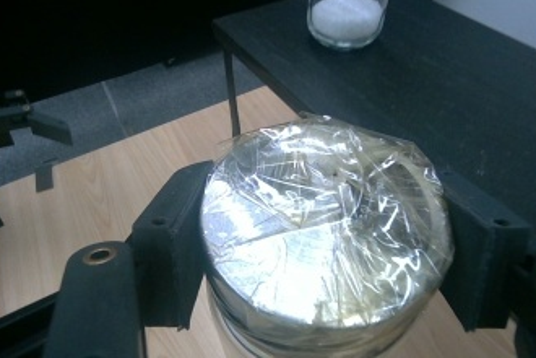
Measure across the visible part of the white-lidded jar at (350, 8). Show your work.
Physical size ≈ 5.9 cm
Opposite edges: (307, 8), (385, 8)
Size in the image = 385 − 307 = 78 px
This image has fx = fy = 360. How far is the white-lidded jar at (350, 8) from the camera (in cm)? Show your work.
Distance = focal length × physical size / size in the image = 360 × 5.9 / 78 = 27.2 cm
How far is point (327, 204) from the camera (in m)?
0.081
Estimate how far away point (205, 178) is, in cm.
9.3
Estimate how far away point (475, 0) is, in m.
1.532
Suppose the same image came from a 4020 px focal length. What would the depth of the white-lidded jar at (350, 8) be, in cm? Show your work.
Distance = focal length × physical size / size in the image = 4020 × 5.9 / 78 = 304.1 cm
